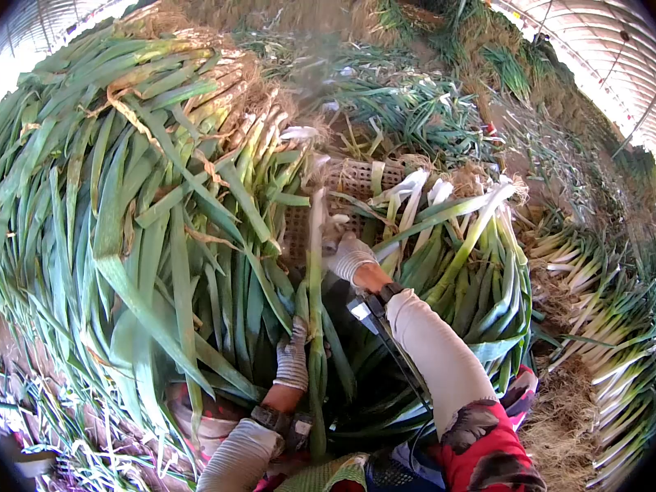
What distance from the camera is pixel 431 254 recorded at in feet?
1.792

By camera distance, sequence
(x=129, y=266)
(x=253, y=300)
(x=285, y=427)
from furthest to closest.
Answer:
1. (x=253, y=300)
2. (x=285, y=427)
3. (x=129, y=266)

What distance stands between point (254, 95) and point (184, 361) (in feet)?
2.208

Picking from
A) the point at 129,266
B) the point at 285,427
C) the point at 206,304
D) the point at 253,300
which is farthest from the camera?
the point at 253,300

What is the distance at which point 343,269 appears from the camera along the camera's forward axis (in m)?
0.446

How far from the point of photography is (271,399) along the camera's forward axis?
33.5 cm

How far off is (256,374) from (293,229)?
0.357 m

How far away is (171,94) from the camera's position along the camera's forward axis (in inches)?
10.20

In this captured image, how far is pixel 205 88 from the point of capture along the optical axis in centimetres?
27.2

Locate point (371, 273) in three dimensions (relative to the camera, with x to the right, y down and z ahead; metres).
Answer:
(0.073, 0.046, 0.416)

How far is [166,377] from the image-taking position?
0.998 ft

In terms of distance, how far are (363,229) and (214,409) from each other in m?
0.522

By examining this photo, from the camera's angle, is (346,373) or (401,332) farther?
(346,373)

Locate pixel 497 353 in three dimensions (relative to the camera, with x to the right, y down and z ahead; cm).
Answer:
(30.6, 19.7, 35.0)

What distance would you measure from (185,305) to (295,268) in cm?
30.9

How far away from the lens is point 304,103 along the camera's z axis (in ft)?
4.060

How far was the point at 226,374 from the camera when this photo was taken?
1.082 ft

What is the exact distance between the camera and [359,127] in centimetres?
117.2

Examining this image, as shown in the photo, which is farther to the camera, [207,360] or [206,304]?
[206,304]

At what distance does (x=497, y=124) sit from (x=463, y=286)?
1669 mm

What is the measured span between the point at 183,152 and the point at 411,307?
480 mm

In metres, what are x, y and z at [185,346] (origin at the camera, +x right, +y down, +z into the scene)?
(-0.199, 0.143, 0.293)

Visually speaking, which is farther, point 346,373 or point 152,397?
point 346,373
